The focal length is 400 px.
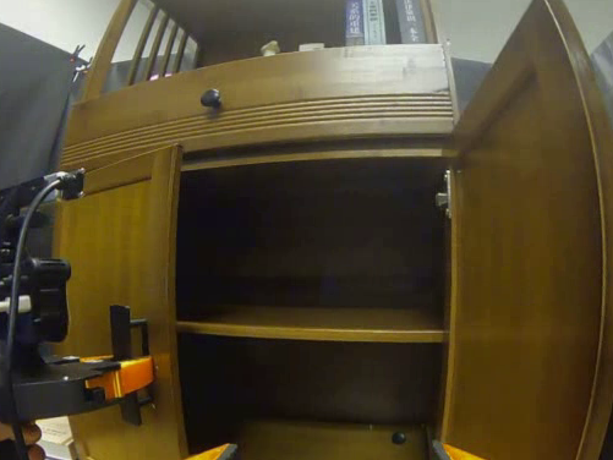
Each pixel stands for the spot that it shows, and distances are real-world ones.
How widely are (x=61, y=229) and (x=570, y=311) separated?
0.563 metres

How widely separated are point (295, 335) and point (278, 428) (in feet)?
1.293

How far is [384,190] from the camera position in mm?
628

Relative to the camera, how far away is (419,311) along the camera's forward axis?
56.2 centimetres

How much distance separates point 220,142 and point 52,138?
3.420ft

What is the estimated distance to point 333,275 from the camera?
710mm

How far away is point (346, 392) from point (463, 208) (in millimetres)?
547

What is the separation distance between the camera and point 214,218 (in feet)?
2.516

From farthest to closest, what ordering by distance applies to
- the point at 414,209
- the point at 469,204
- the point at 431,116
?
the point at 414,209 → the point at 431,116 → the point at 469,204

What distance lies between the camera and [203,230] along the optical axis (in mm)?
767

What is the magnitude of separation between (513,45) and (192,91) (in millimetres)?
408

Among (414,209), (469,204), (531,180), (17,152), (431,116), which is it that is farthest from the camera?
(17,152)

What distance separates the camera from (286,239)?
73.4 centimetres

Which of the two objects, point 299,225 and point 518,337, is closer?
point 518,337

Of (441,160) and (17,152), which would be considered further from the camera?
(17,152)

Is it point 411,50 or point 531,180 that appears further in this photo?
point 411,50

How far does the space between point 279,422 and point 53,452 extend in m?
0.448

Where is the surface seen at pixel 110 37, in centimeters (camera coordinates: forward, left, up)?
(59.2, 36.9, 42.5)

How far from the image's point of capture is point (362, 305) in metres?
0.694

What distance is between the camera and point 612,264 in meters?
0.103

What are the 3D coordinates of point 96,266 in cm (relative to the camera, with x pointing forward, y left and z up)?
(41.2, 24.6, -3.9)

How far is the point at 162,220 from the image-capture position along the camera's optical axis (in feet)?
1.178

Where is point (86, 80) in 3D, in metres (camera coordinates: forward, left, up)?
(0.558, 0.378, 0.306)
